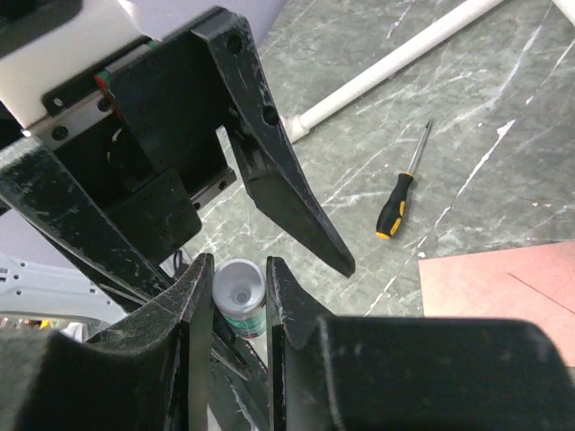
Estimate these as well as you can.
(1) Looking at this photo, what's the depth of the envelope seen at <544, 285>? (in millimetres) Number only.
Solution: 361
(2) How far do I shift left or right to line up with the envelope seen at <544, 285>? (in millimetres)
Solution: 273 to the right
